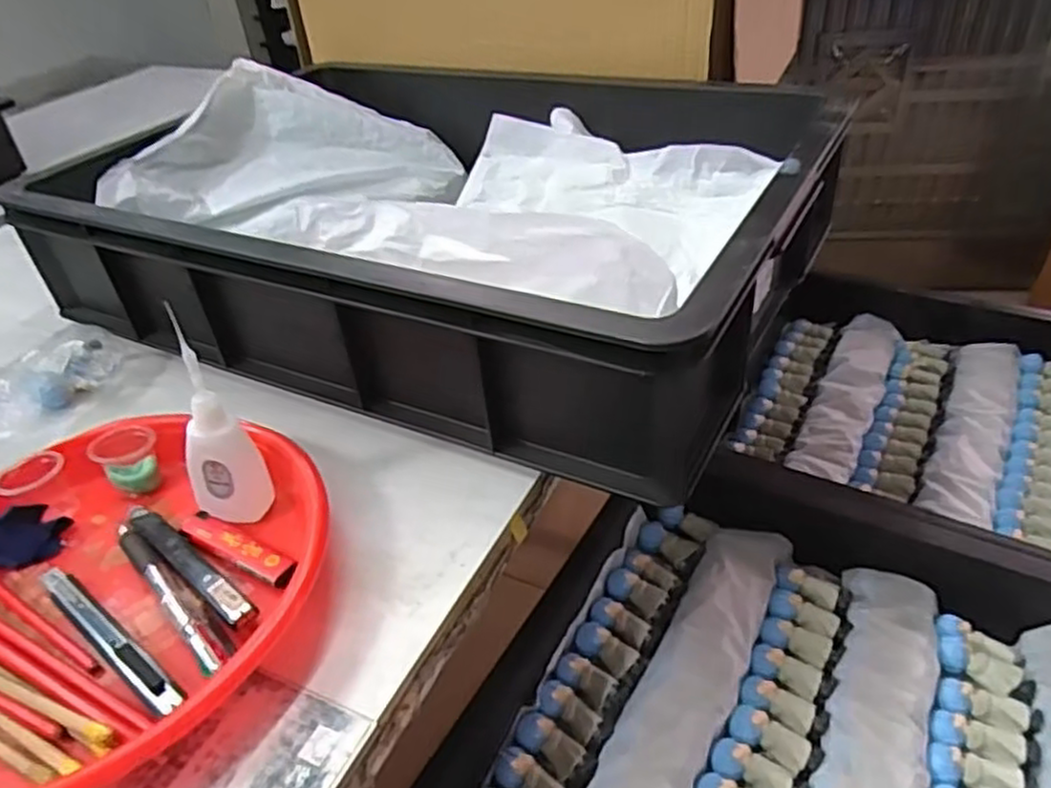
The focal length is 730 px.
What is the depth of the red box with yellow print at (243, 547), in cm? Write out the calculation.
Edges: (182, 518), (289, 577)
True size ≈ 6.9 cm
Apparent size = √((289 - 182)² + (577 - 518)²) = 122 px
Depth = focal length × true size / apparent size = 730 × 6.9 / 122 = 41.3 cm
